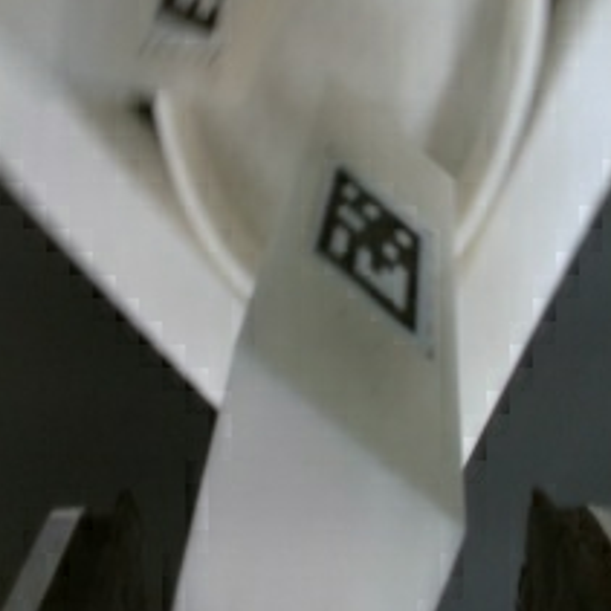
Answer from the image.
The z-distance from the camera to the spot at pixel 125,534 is 8 cm.
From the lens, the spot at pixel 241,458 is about 6 cm away.
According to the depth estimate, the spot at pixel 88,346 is 17 cm from the camera.
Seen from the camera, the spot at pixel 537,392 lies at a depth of 16 cm.
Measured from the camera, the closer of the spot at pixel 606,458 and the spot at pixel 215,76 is the spot at pixel 215,76.
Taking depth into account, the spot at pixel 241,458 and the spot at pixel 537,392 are 13 cm apart.
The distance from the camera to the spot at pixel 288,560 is 7 cm.
